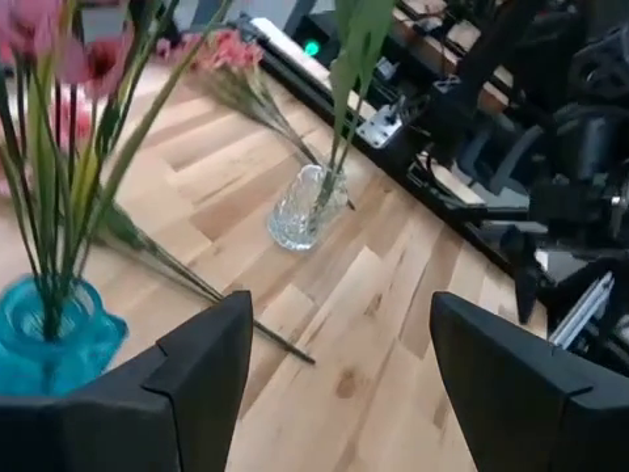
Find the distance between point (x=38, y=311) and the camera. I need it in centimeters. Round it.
roughly 21 centimeters
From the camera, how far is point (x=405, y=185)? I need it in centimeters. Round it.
roughly 75 centimeters
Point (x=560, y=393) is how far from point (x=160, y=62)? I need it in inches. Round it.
roughly 26 inches
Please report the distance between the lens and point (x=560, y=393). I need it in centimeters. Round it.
roughly 6 centimeters
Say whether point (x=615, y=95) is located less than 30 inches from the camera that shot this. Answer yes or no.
yes
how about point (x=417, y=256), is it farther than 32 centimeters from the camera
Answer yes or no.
yes
